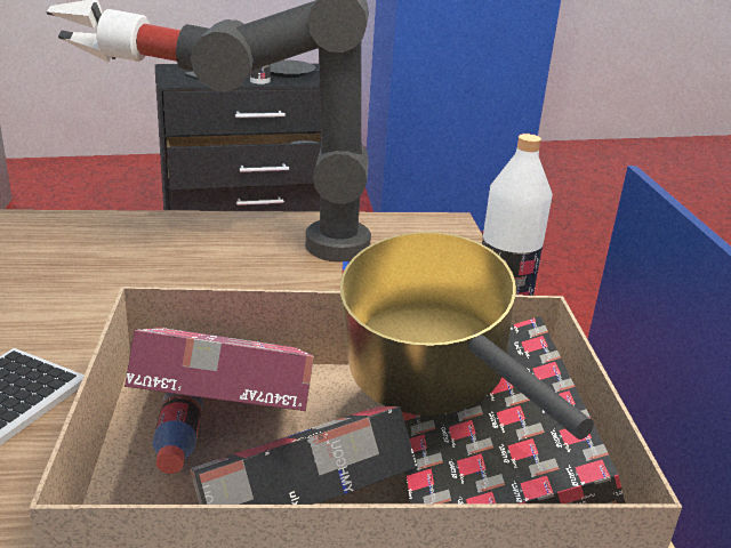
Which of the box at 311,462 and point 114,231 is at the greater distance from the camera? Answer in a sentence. It's point 114,231.
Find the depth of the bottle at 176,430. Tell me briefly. Looks like 913 mm.
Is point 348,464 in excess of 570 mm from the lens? yes
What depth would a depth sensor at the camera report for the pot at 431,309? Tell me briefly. 1041 mm from the camera.
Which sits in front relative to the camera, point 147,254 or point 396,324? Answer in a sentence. Point 396,324 is nearer the lens.
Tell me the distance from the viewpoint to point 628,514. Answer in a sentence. I'd estimate 755 mm.
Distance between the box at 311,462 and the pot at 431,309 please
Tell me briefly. Looks like 299 mm.
